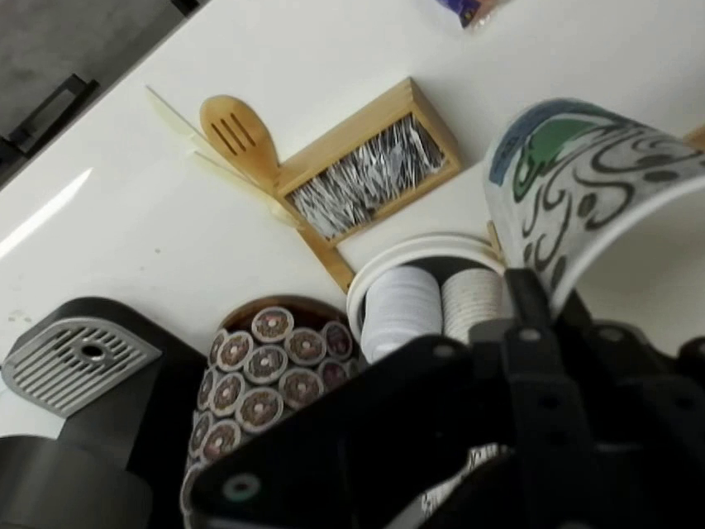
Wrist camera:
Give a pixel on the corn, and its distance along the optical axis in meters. Not visible
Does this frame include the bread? No
Find a coffee machine. Give the pixel, then the depth in meters. (80, 418), 0.838 m
Compute the depth of the spot at pixel (545, 16) in camera coordinates. 0.566 m
